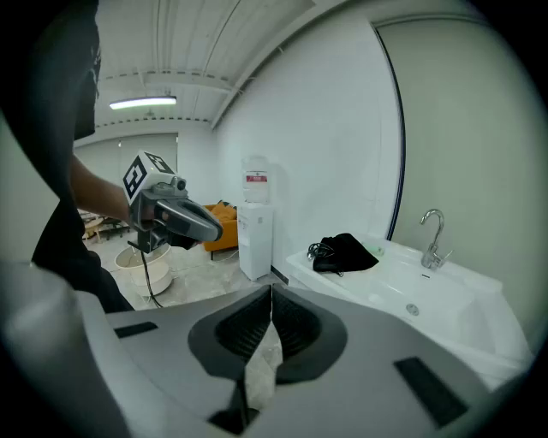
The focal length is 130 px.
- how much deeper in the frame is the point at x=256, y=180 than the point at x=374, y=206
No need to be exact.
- About 0.57 m.
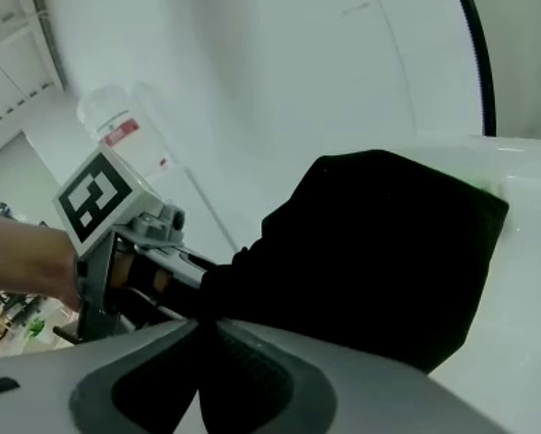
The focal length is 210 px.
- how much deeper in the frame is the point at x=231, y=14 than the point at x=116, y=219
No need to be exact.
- About 0.19 m.
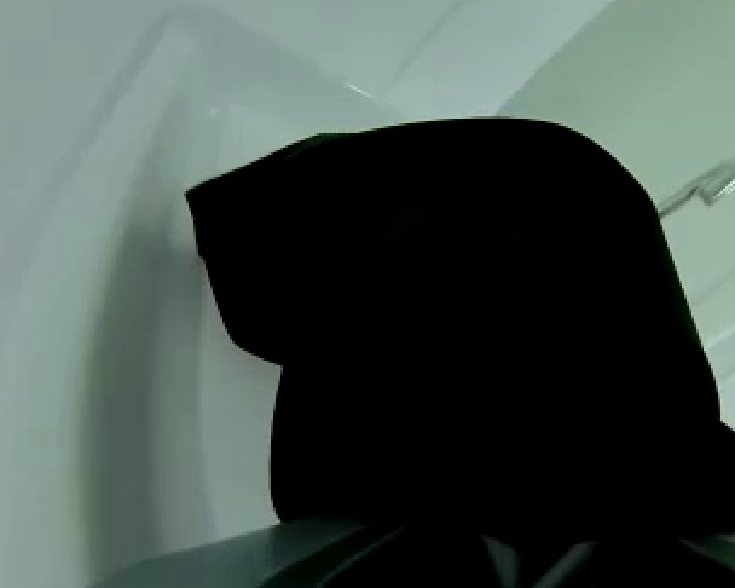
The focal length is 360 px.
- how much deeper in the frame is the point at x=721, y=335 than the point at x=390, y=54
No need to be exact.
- About 0.77 m.
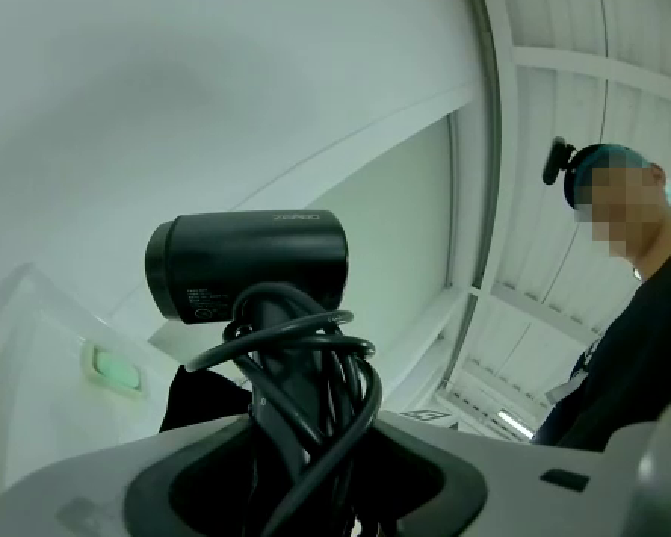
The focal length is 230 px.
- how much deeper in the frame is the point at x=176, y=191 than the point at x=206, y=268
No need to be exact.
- About 0.22 m.
